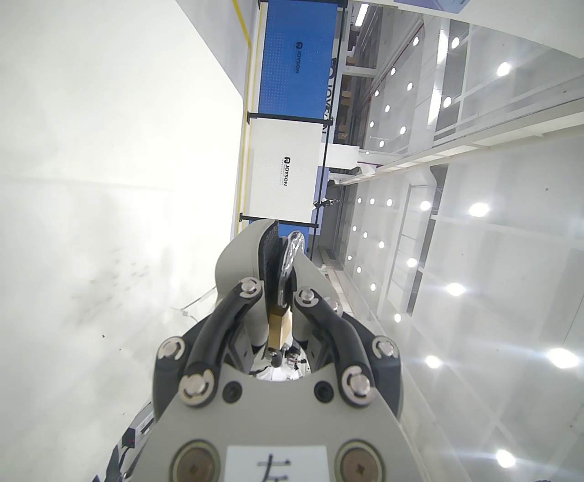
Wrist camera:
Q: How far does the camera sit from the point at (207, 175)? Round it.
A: 45 centimetres
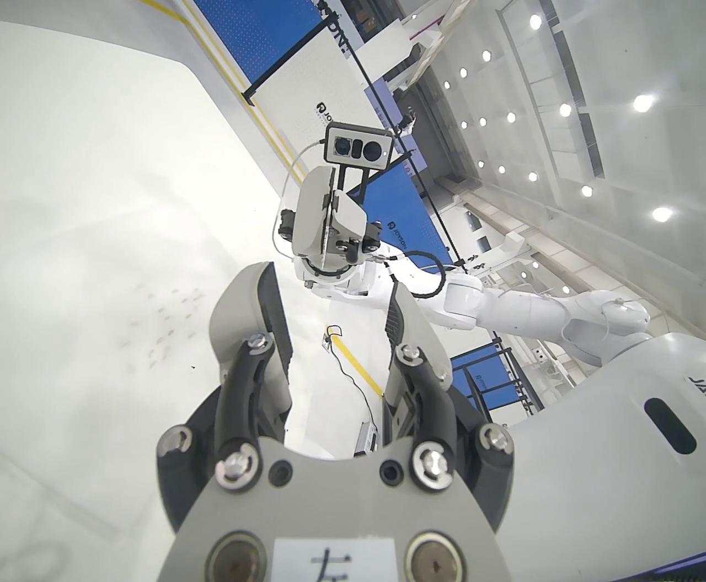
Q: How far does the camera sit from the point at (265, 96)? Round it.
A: 264 centimetres
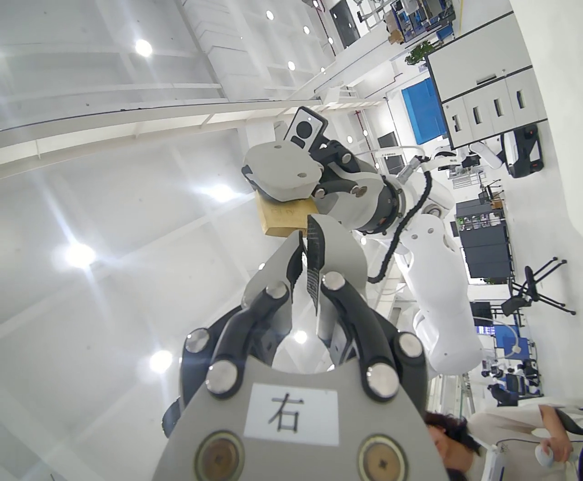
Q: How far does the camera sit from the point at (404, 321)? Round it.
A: 545 centimetres
